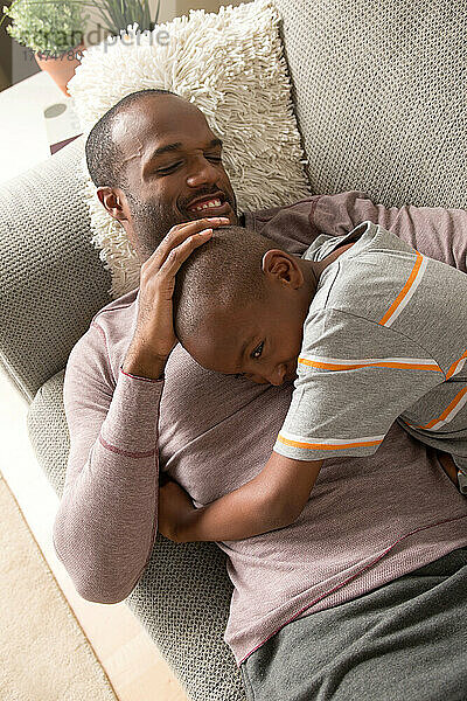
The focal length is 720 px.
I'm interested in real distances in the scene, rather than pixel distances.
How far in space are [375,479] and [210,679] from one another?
37 cm

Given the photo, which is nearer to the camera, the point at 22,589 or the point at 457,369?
the point at 457,369

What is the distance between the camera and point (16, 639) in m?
1.60

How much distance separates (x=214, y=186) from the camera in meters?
1.18

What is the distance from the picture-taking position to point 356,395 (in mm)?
869

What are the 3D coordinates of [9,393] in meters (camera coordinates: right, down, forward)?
(-0.64, 0.12, 2.05)

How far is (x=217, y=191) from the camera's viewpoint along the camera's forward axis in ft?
3.88

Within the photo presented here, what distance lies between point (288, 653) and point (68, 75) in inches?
58.4

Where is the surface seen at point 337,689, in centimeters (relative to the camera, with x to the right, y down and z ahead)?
(13, 41, 86)

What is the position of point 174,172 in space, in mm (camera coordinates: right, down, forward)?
(-96, -290, 1166)

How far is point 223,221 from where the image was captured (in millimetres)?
1019

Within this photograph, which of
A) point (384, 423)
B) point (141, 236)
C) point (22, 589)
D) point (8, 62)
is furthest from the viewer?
point (8, 62)

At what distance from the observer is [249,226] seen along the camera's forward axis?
129cm

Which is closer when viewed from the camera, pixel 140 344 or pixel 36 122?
pixel 140 344

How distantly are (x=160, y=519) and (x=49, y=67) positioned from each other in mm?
1250

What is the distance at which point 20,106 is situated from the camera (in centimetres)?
192

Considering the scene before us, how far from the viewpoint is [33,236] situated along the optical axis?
131 centimetres

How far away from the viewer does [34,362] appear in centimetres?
136

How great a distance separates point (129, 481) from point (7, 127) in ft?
4.00

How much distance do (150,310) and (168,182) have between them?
0.91 ft

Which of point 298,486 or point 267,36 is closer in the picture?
point 298,486

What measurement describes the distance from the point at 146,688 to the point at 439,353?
1019 mm

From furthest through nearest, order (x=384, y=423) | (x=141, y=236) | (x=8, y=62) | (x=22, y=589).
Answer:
(x=8, y=62) → (x=22, y=589) → (x=141, y=236) → (x=384, y=423)
